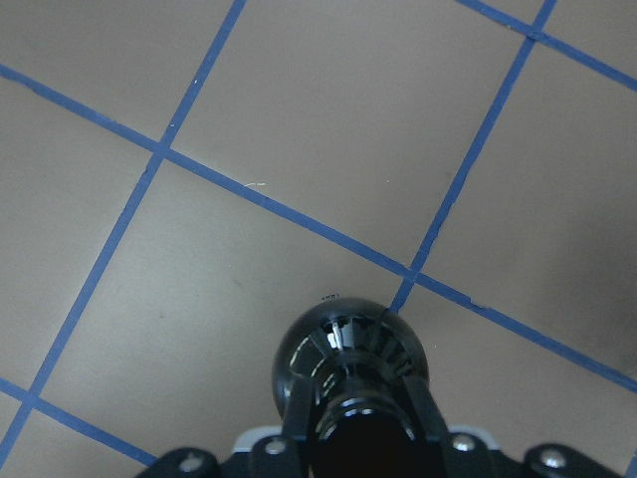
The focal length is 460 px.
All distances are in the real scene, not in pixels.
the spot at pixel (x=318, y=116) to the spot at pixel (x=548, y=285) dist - 24.6 centimeters
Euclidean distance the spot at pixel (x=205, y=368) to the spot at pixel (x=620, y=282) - 36.4 centimeters
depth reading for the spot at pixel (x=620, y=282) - 39.6 centimeters
